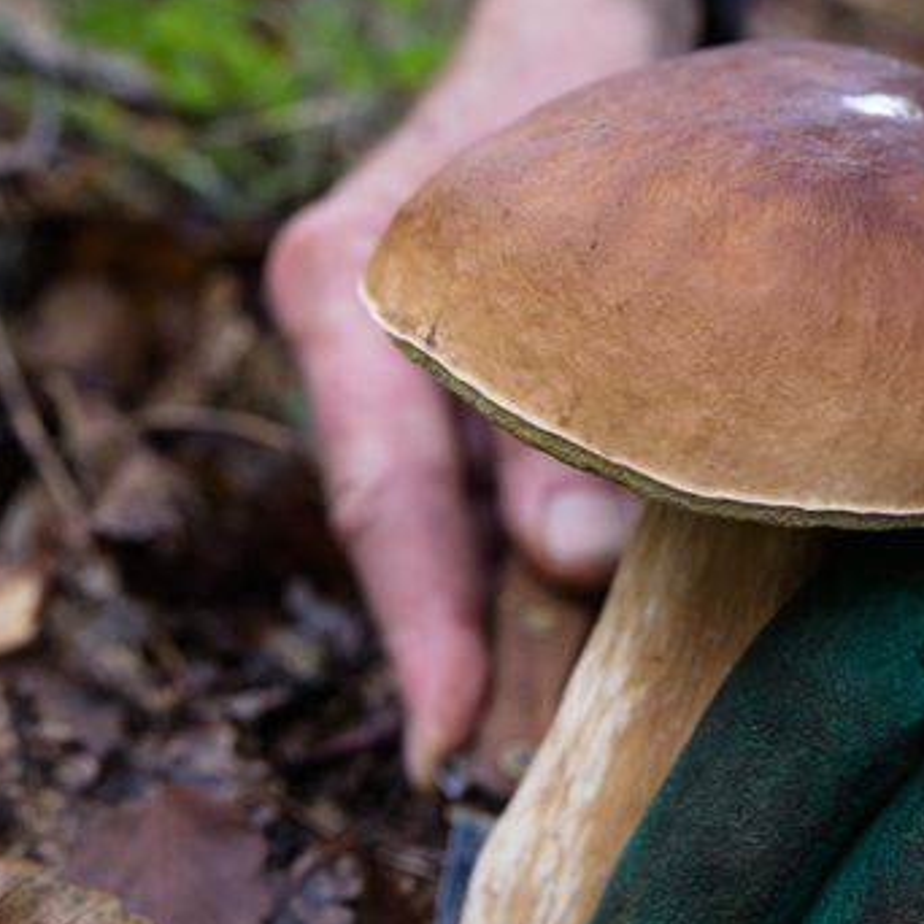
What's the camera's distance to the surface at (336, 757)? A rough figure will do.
about 44 centimetres
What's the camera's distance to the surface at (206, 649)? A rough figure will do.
about 46 centimetres
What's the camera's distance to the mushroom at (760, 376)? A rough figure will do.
about 29 centimetres
